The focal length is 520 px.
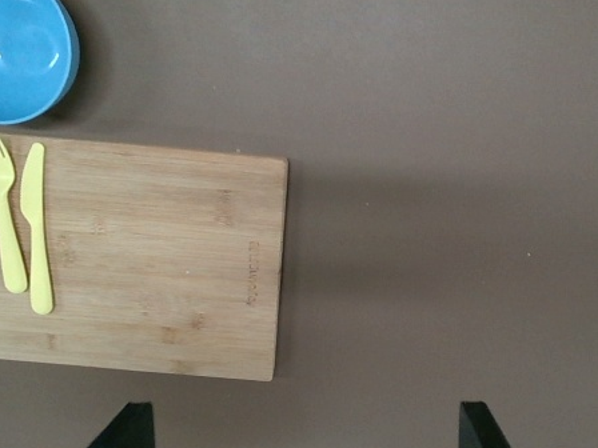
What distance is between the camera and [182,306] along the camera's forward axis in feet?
1.758

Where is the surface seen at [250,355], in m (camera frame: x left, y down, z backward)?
(0.050, 0.137, -0.547)

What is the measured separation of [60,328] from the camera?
551 millimetres

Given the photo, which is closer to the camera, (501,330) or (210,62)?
(210,62)

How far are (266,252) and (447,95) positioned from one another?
232 mm

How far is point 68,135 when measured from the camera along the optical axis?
513 mm

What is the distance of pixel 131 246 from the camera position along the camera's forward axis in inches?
20.56

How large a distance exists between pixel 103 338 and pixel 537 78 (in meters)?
0.504

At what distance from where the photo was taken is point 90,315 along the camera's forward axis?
21.46 inches

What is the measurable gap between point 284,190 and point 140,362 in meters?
0.240

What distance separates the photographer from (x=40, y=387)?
1.921 ft

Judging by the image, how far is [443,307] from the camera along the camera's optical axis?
533 millimetres

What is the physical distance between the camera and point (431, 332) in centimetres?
54.2

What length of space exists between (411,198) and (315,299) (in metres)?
0.144

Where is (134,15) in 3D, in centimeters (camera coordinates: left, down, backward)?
(14.9, -19.1, -48.1)

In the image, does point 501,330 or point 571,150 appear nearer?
point 571,150

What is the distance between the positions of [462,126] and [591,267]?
0.204 m

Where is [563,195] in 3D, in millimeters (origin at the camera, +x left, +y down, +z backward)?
(-265, -29, -496)

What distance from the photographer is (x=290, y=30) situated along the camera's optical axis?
474 millimetres

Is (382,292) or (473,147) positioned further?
(382,292)

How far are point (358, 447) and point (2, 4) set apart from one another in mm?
563
